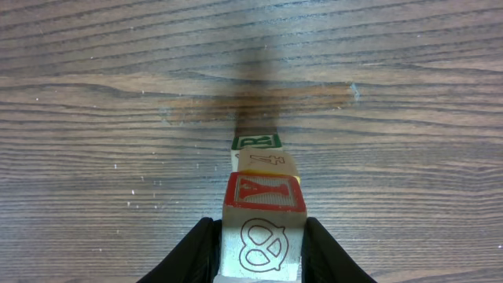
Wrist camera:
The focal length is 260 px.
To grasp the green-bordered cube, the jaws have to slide right.
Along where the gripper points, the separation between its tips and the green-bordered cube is 0.074 m.
